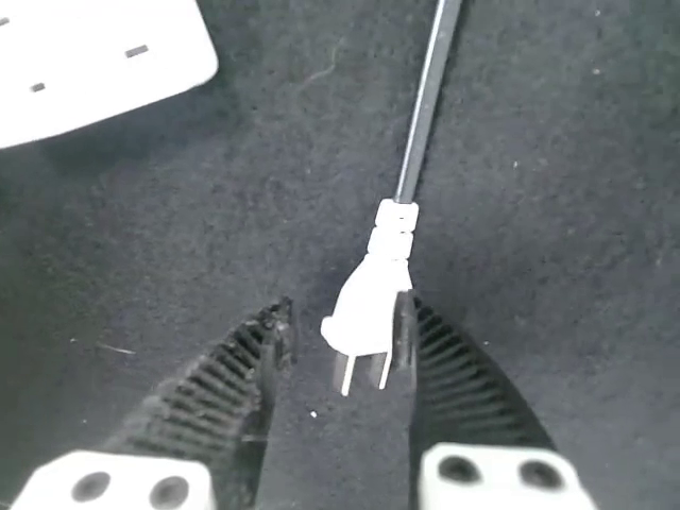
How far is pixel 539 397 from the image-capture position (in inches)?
5.60

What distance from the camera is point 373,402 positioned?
146 millimetres

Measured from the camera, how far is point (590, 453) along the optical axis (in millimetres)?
151

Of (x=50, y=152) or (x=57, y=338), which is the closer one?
(x=50, y=152)

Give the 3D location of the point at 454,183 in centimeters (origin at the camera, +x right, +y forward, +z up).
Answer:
(2.9, 11.5, 1.6)

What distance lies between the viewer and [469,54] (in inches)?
4.04

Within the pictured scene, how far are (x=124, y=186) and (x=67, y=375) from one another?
0.219 feet

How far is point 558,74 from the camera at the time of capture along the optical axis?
0.104 m

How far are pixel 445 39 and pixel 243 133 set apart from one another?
0.159 ft

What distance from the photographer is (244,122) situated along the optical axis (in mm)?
111

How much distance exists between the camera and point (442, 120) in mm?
109

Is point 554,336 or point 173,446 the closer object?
point 173,446

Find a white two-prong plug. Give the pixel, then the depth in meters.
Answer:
[369, 302], 0.125 meters

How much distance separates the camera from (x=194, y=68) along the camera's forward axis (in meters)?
0.096

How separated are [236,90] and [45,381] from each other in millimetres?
108

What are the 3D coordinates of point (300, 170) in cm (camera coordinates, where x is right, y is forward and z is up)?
(-0.8, 11.5, 1.9)

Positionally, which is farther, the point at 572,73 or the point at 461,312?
the point at 461,312

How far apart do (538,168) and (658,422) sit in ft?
0.302
